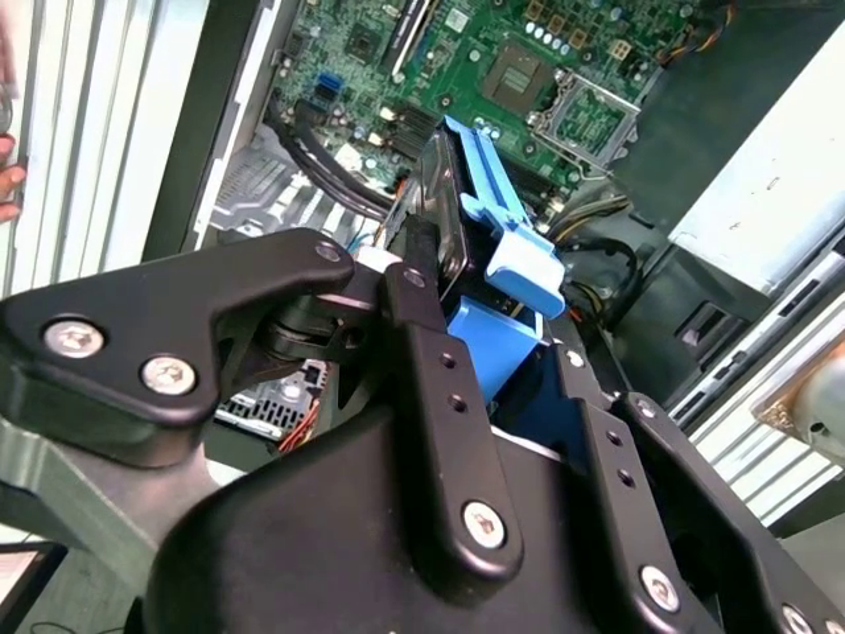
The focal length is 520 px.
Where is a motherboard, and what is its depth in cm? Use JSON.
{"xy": [552, 78], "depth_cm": 37.9}
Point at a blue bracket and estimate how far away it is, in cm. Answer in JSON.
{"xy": [523, 270], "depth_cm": 12.9}
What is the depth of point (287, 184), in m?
0.385
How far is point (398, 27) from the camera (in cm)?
30.5
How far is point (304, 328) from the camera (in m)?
0.103
